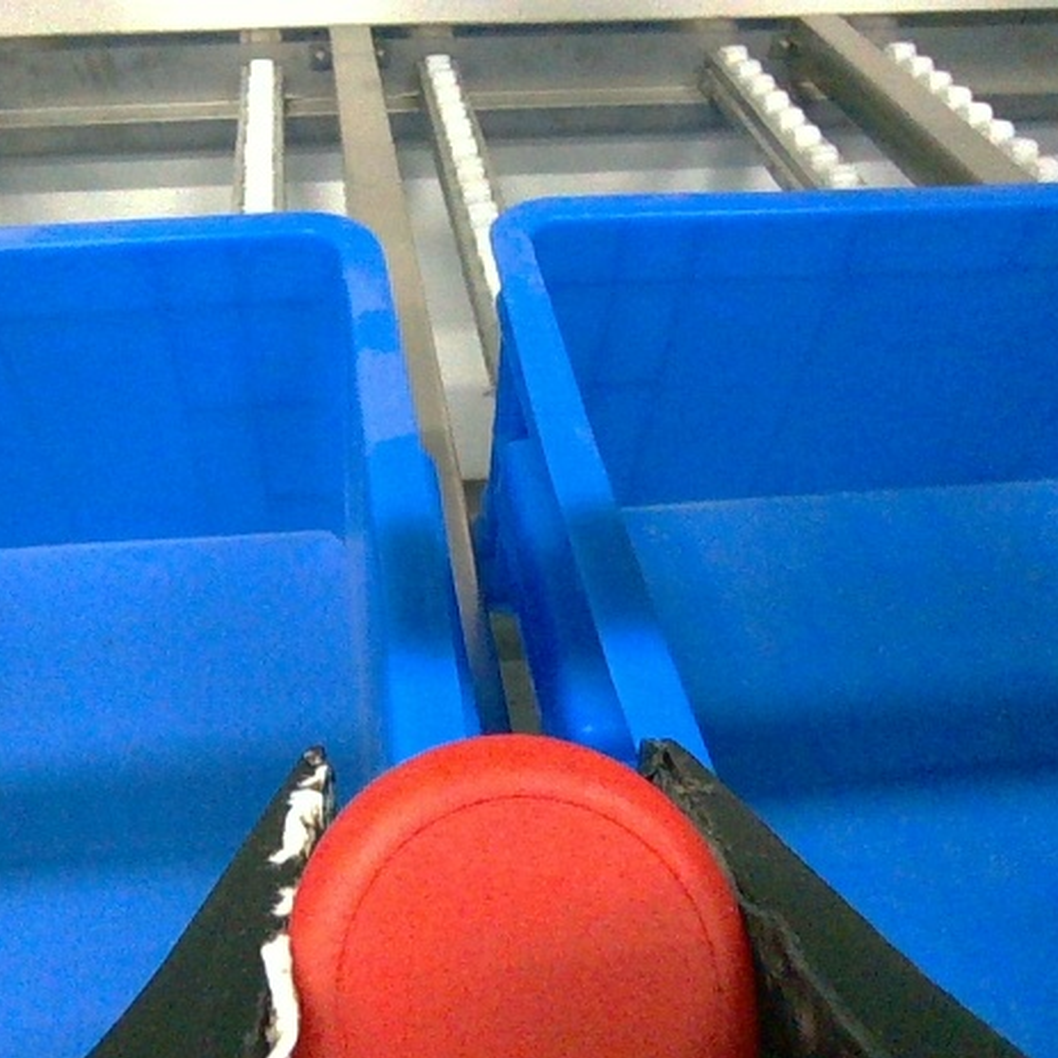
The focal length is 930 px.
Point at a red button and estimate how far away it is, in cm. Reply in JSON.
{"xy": [522, 924], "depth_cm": 6.8}
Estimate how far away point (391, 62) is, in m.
0.85
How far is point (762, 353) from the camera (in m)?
0.38
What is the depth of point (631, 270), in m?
0.35
